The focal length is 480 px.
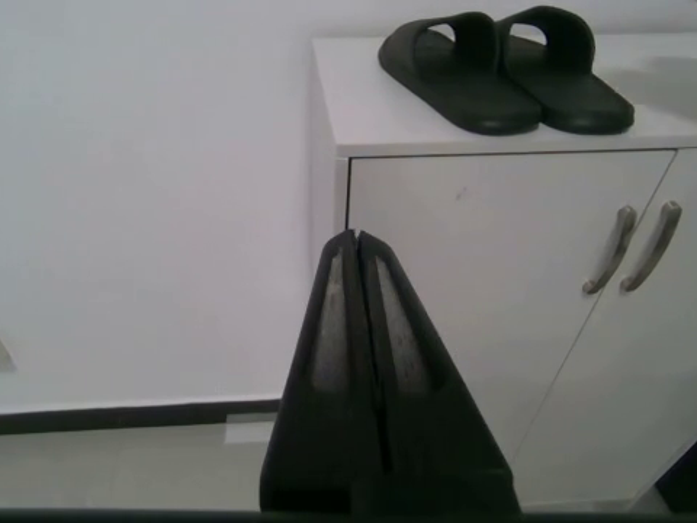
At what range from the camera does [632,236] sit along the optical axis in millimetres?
369

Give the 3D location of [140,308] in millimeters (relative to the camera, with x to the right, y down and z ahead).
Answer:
(-300, 67, 656)

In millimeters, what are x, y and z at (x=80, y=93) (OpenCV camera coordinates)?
(-278, -174, 468)

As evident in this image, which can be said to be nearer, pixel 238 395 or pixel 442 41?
pixel 442 41

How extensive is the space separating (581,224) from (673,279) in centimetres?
12.8

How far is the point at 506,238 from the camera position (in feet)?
1.143

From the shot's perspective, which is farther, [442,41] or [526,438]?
[526,438]

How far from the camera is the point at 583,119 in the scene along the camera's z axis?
0.305m

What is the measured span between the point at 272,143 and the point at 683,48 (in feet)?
1.368

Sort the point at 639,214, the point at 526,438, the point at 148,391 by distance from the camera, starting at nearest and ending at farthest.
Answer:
the point at 639,214 < the point at 526,438 < the point at 148,391

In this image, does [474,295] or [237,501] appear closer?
[474,295]

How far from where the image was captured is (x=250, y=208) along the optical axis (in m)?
0.578

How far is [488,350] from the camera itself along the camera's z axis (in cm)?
43.3

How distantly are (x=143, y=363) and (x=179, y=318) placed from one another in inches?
4.86

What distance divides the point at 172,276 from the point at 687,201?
1.845ft

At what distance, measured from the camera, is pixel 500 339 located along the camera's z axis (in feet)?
1.391

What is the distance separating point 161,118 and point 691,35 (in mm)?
577

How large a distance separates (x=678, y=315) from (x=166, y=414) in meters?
0.756

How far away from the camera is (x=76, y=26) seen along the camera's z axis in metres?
0.431

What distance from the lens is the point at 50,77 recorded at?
453 mm

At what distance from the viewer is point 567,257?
0.372m

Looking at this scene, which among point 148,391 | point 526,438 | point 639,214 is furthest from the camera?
point 148,391

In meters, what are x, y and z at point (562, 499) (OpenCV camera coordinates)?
(0.296, 0.331, 0.666)
